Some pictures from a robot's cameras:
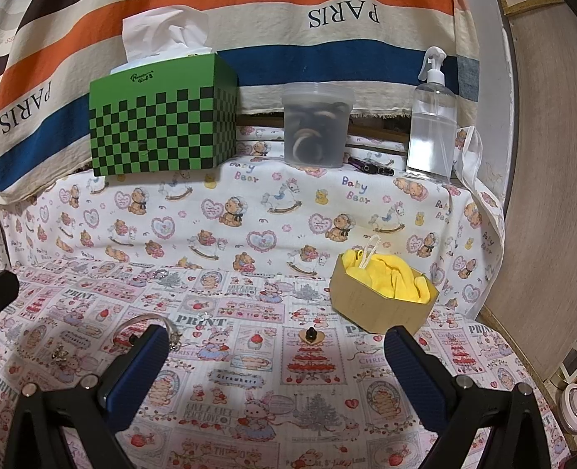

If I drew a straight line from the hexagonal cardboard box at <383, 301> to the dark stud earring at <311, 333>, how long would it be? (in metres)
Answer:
0.074 m.
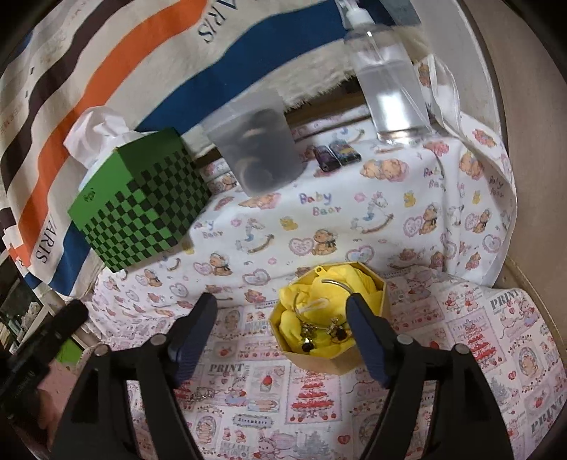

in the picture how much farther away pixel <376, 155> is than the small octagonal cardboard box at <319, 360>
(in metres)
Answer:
0.031 m.
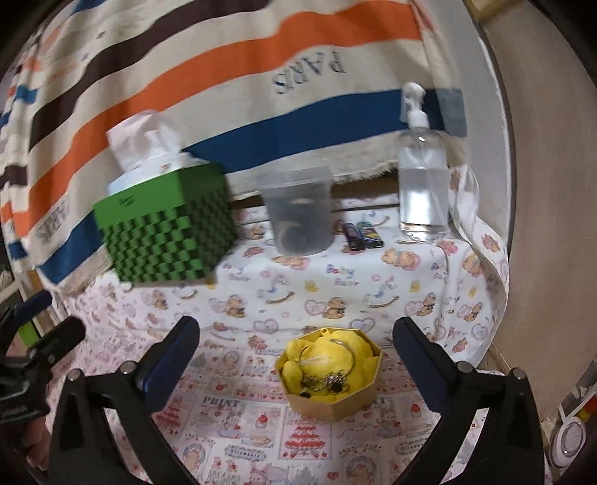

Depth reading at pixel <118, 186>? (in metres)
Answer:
0.250 m.
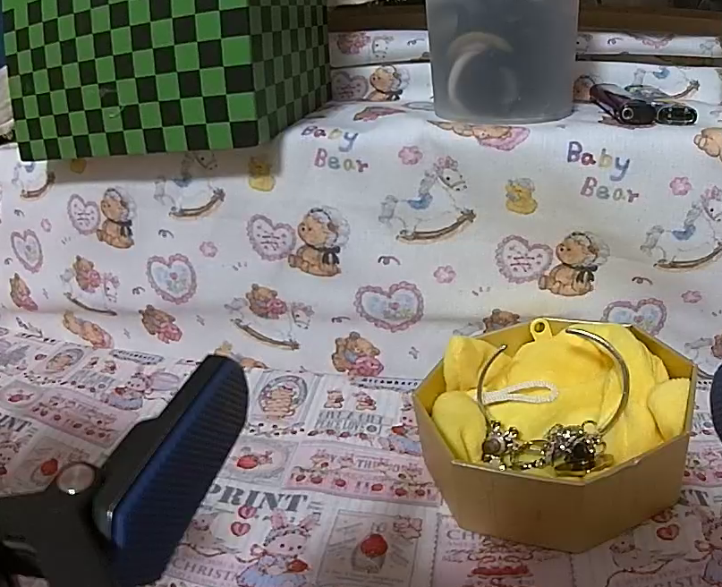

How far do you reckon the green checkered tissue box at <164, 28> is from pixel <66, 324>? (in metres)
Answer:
0.242 m.
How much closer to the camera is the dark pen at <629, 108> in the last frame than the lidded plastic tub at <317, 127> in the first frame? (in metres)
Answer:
0.045 m.
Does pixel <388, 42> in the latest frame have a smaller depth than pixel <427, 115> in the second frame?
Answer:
No.
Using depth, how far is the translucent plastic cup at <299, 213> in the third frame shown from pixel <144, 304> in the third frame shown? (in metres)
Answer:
0.294 m.
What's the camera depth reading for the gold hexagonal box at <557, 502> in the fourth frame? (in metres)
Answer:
0.177 m.
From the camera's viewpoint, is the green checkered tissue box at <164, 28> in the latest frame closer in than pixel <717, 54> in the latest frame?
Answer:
Yes.
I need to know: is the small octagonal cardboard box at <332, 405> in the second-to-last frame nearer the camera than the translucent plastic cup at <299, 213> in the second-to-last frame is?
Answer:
Yes.
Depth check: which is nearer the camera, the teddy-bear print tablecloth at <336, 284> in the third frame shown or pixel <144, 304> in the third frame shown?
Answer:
The teddy-bear print tablecloth at <336, 284> in the third frame shown.
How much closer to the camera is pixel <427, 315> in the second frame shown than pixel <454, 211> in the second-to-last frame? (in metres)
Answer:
0.067 m.
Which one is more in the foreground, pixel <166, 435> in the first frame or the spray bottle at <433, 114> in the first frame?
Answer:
Pixel <166, 435> in the first frame.
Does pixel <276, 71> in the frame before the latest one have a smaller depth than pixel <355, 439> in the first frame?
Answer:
No.
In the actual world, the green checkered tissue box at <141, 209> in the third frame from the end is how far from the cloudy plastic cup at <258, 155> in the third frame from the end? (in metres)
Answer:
0.141 m.
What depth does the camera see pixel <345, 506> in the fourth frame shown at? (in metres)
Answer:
0.230 m.
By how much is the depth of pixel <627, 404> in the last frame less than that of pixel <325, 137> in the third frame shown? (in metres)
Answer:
0.063 m.
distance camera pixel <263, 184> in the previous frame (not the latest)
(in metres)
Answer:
0.250 m.
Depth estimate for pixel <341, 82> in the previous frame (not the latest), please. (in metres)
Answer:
0.225 m.
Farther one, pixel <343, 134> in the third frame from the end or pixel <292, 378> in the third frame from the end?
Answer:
Pixel <343, 134> in the third frame from the end.
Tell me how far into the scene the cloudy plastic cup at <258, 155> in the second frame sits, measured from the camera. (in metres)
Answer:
0.209 m.
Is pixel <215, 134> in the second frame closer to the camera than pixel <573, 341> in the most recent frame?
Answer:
Yes.
